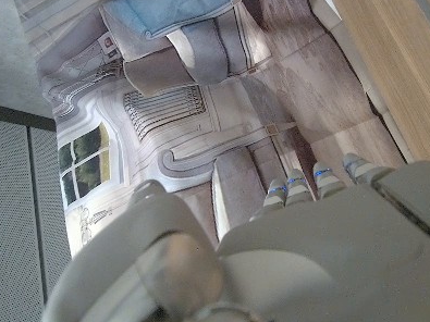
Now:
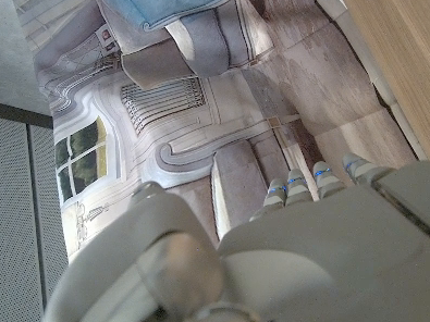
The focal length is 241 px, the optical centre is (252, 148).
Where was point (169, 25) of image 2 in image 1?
[170, 34]
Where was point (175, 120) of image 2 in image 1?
[176, 127]
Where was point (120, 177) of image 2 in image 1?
[123, 182]
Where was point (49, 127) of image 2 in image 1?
[50, 130]
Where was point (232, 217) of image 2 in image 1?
[232, 220]
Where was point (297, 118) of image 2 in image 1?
[294, 125]
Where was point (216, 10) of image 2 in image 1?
[215, 20]
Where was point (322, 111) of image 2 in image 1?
[318, 119]
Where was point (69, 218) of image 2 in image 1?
[73, 221]
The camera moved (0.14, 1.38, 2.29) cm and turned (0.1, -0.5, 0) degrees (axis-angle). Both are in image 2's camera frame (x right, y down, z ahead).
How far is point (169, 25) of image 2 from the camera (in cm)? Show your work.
In image 1: (170, 34)
Lens distortion: small, but non-square pixels can throw off triangulation
Depth by eye ≈ 64.3 cm
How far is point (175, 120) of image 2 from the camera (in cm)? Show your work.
In image 1: (176, 127)
Lens distortion: small
Corrected for the turn = (176, 127) rotated by (-0.1, 0.5, 0) degrees = (178, 127)
Parallax in y = 127 - 120 = 7 px, too small to triangulate
Depth by eye ≈ 52.8 cm
